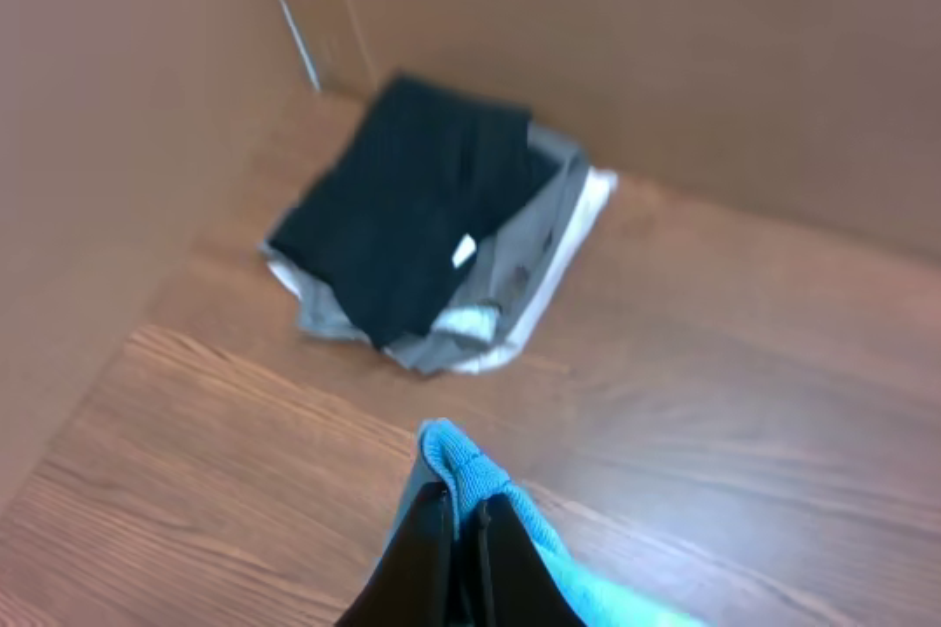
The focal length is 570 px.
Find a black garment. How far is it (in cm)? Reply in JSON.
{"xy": [437, 173], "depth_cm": 52.2}
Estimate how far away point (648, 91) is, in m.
0.555
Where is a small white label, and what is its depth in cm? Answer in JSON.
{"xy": [468, 245], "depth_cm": 50.6}
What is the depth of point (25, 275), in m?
0.501
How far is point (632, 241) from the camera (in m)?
0.634
